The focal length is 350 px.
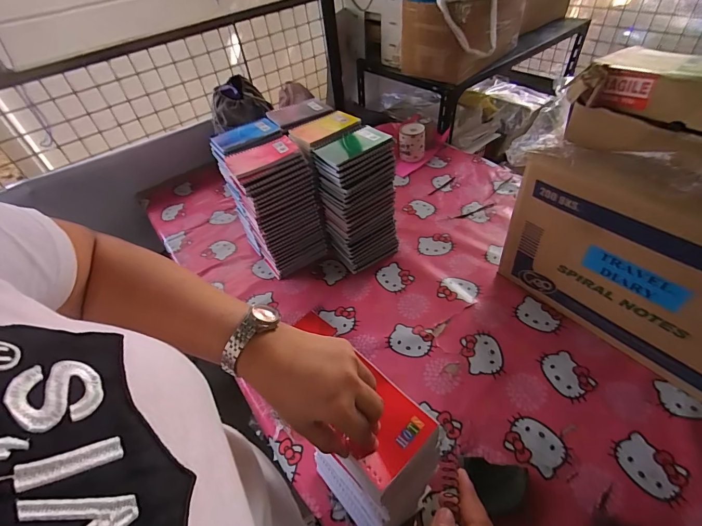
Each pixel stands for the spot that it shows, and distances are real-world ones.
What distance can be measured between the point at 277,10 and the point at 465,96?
30.80 inches

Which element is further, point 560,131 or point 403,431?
point 560,131

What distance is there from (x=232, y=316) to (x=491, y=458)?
460mm

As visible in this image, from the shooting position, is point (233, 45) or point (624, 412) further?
point (233, 45)

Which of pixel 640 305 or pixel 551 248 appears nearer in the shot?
pixel 640 305

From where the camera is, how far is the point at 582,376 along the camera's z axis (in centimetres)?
59.7

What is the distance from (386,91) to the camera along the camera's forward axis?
1553mm

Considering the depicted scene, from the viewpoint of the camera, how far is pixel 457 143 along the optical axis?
1.250m

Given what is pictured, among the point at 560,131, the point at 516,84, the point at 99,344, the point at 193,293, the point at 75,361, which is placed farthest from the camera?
the point at 516,84

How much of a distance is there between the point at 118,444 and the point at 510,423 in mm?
566

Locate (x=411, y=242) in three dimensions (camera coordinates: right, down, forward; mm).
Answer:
(150, -50, 874)

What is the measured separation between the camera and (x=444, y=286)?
2.509 feet

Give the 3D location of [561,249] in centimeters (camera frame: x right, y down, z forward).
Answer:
(36.3, -2.4, 60.9)

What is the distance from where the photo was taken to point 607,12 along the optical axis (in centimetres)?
138.0

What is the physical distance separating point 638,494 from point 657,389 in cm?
17.3

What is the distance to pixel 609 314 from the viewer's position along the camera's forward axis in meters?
0.603

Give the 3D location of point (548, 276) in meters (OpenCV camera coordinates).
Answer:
(0.374, 0.025, 0.670)

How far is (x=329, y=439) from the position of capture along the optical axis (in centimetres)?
30.0

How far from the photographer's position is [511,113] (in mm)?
1424

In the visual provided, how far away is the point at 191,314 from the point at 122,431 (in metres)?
0.140

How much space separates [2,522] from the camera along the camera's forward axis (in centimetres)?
13.2

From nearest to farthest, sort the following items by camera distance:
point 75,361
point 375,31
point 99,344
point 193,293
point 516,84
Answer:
point 75,361 < point 99,344 < point 193,293 < point 375,31 < point 516,84

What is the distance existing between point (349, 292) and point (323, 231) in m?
0.158
